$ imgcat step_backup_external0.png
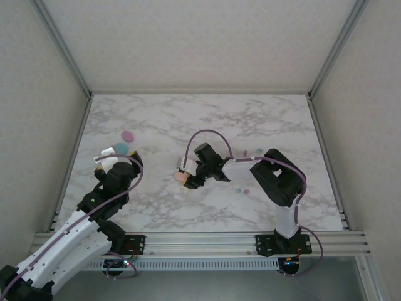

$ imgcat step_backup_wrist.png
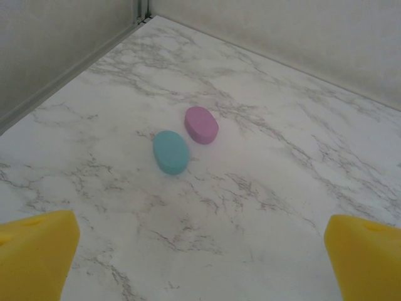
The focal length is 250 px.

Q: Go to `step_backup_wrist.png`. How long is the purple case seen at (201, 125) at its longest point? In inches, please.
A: About 2.4 inches.
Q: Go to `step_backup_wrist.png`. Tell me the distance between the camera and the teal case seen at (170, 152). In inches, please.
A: About 12.2 inches.
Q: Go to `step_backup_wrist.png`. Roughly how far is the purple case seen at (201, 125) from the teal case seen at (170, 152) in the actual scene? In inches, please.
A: About 2.6 inches.
